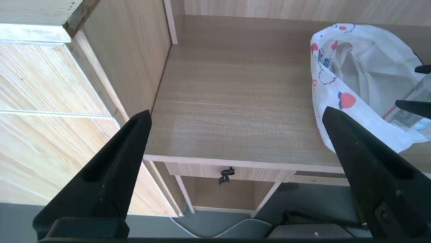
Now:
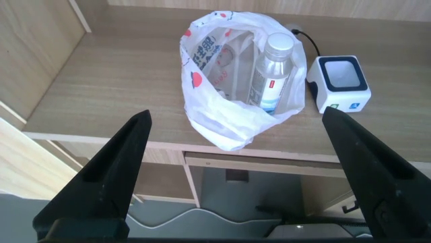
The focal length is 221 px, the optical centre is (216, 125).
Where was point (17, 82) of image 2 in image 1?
[139, 102]
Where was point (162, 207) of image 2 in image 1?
[215, 218]
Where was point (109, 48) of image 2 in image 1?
[202, 60]
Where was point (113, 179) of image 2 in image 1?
on the gripper
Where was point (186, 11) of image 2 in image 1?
[268, 21]
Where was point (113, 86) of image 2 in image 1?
[221, 102]
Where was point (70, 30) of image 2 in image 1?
[165, 43]
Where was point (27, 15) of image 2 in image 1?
[147, 31]
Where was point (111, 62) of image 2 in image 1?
[210, 76]
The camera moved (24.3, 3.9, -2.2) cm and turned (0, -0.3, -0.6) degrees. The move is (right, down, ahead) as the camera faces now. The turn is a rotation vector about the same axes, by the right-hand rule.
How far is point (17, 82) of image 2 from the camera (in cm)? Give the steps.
In image 1: (139, 102)
Lens distortion: small
Corrected for the turn = (139, 102) rotated by (0, 0.3, 0.6) degrees = (141, 101)
Shift in x = 141 - 17 = 124 px
Pixels from centre = 141 - 216 = -75 px
Depth = (focal length · move right - pixels from centre · move ahead) / shift = (221 · 24.3 - (-75) · (-2.2)) / 124 = (5370.3 - 165) / 124 = 5205.3 / 124 = 42.0 cm
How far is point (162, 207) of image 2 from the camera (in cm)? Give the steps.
In image 1: (215, 218)
Lens distortion: small
Corrected for the turn = (215, 218) rotated by (0, 0.3, 0.6) degrees = (215, 218)
Shift in x = 215 - 162 = 53 px
Pixels from centre = 215 - 216 = -1 px
Depth = (focal length · move right - pixels from centre · move ahead) / shift = (221 · 24.3 - (-1) · (-2.2)) / 53 = (5370.3 - 2.2) / 53 = 5368.1 / 53 = 101.3 cm
